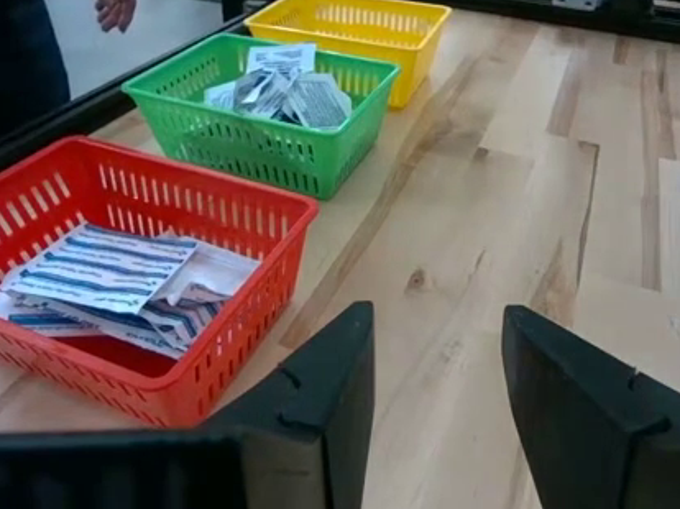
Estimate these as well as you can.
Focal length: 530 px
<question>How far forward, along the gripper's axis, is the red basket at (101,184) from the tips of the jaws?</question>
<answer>About 184mm along the axis.</answer>
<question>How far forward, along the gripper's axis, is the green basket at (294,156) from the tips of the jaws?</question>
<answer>About 219mm along the axis.</answer>
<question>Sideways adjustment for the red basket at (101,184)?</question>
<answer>It comes to 172mm to the left.</answer>
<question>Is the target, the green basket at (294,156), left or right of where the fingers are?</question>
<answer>Left.</answer>
